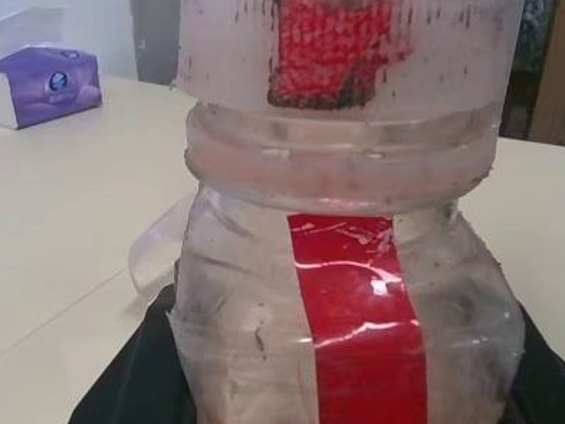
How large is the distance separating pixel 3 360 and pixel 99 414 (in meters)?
0.26

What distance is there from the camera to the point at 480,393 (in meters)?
0.06

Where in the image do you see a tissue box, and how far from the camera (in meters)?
[32, 84], 0.604 meters

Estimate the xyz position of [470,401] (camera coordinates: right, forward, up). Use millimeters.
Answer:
(20, 61, -21)

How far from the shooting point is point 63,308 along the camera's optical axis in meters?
0.32

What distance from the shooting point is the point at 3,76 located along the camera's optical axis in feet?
1.92

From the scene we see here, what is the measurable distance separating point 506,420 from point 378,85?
1.58 inches

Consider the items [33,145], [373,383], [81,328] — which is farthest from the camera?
[33,145]

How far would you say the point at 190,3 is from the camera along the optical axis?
0.07 metres

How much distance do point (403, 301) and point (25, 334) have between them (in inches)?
11.32

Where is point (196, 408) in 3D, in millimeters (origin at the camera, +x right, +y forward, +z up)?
(-10, 65, -23)

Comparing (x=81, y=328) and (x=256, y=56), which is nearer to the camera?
(x=256, y=56)

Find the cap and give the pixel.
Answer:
(338, 25)

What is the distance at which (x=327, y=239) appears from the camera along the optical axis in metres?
0.06

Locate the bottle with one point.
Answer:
[338, 362]

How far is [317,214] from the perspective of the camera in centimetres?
6.5

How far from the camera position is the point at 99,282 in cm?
34.5

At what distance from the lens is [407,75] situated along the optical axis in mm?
61

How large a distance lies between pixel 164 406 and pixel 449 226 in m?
0.04

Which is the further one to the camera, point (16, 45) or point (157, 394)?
point (16, 45)
